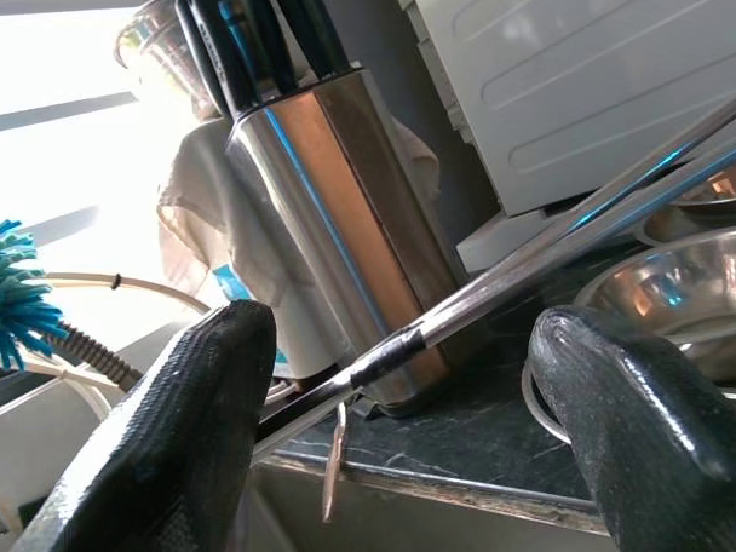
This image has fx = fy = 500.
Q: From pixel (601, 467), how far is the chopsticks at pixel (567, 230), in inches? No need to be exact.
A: Straight line: 2in.
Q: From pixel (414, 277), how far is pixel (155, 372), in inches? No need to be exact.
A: Straight line: 12in.
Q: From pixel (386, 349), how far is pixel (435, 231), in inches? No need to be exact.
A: Straight line: 11in.
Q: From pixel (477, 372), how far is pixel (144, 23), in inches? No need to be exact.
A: Straight line: 17in.
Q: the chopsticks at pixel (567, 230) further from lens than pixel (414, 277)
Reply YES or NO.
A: NO
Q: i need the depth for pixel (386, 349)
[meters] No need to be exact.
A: It's about 0.11m away.
